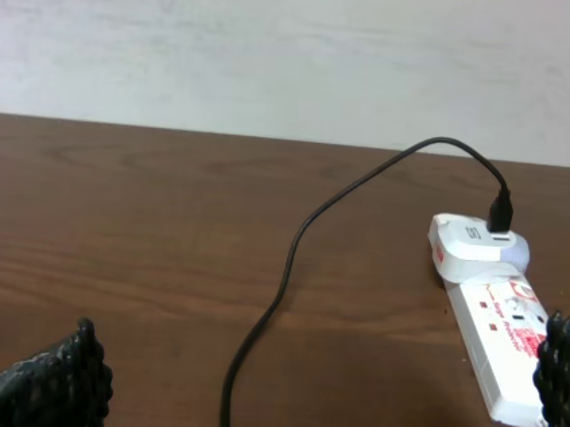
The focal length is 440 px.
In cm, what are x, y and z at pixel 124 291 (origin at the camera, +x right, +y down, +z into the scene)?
(-12.4, 6.1, 34.9)

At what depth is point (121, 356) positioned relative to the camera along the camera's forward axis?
29.6cm

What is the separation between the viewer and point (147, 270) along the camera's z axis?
1.219 ft

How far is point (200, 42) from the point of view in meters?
0.557

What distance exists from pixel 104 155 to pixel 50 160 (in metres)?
0.059

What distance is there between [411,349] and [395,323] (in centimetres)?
2.5

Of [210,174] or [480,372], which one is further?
[210,174]

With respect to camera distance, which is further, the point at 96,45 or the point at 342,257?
the point at 96,45

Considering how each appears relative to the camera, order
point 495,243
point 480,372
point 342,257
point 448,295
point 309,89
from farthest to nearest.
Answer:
point 309,89 → point 342,257 → point 448,295 → point 495,243 → point 480,372

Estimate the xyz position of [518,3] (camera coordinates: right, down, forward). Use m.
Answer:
(0.279, -0.251, 0.499)

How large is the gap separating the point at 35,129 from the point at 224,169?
27.7 cm

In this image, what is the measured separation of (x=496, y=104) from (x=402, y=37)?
0.519 ft

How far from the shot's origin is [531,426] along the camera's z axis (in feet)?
0.835

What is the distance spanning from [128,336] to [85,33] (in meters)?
0.427

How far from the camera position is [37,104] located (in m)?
0.622

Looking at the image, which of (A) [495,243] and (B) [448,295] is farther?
(B) [448,295]

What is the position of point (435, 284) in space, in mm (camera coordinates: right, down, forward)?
(129, 61, 366)

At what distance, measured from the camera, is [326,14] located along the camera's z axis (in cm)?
52.6

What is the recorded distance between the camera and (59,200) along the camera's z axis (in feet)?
1.510

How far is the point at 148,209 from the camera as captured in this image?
0.448 m

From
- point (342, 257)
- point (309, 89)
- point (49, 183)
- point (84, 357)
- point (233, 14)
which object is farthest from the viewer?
point (309, 89)

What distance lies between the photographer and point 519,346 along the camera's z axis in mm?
279

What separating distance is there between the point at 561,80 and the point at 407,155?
0.224 metres
